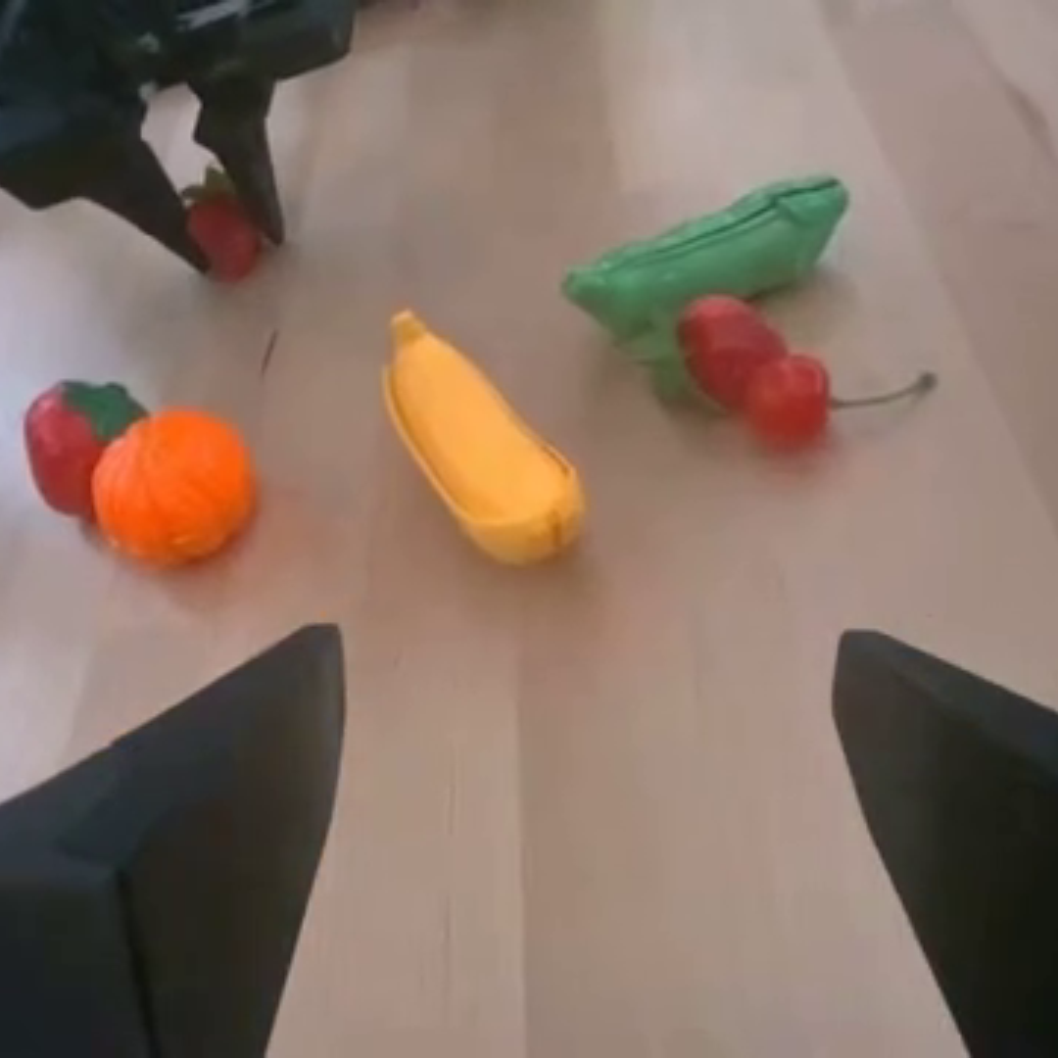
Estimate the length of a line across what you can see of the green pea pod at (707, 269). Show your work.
Physical size ≈ 8.0 cm
Edges: (626, 349), (803, 177)
Size in pixels = √((803 - 626)² + (349 - 177)²) = 247 px
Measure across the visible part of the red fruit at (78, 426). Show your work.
Physical size ≈ 4.2 cm
Edges: (45, 494), (99, 386)
Size in pixels = √((99 - 45)² + (494 - 386)²) = 121 px
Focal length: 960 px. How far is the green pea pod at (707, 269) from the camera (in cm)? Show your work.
Depth = focal length × physical size / size in pixels = 960 × 8.0 / 247 = 31.1 cm
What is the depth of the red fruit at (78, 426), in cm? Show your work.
Depth = focal length × physical size / size in pixels = 960 × 4.2 / 121 = 33.3 cm
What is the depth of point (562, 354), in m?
0.333
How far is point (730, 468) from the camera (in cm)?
28.3
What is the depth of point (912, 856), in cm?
9.1
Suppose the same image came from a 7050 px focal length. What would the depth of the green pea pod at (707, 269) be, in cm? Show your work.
Depth = focal length × physical size / size in pixels = 7050 × 8.0 / 247 = 228.3 cm
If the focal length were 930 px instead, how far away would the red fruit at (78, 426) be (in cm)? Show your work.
Depth = focal length × physical size / size in pixels = 930 × 4.2 / 121 = 32.3 cm
